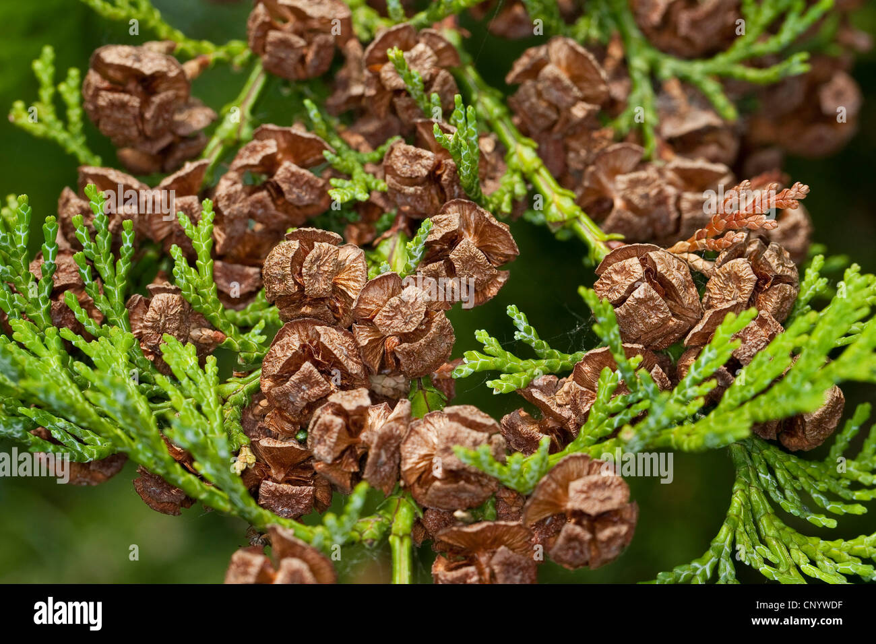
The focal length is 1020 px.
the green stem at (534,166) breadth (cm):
0.2
